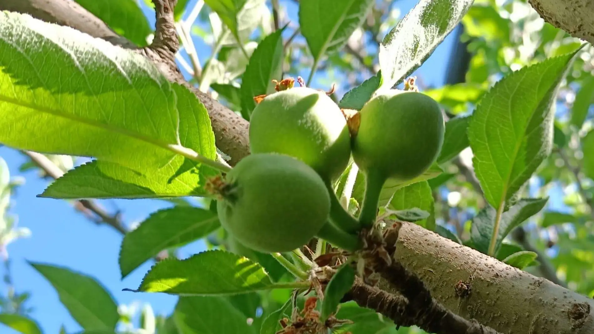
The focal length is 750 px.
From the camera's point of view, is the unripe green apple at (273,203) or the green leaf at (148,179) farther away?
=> My answer is the green leaf.
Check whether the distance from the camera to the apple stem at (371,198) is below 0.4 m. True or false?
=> true
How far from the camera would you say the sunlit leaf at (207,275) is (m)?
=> The sunlit leaf at (207,275) sits about 0.23 m away.
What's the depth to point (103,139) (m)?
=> Approximately 0.20 m.
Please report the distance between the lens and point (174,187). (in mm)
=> I'd estimate 216 mm.
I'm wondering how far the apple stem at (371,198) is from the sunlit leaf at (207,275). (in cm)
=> 6 cm
